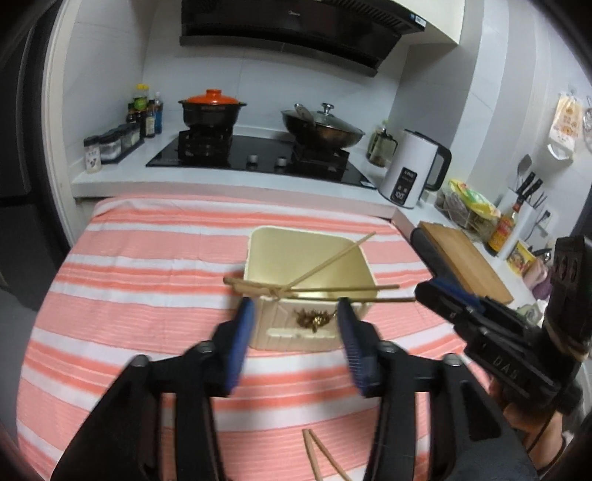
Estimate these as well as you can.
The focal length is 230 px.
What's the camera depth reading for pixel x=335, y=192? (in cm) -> 63.9
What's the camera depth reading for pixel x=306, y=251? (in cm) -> 34.4
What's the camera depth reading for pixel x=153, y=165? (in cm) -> 55.2
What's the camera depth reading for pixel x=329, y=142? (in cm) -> 71.2
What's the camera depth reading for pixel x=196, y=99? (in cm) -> 59.5
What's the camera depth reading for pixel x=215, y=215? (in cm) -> 50.5
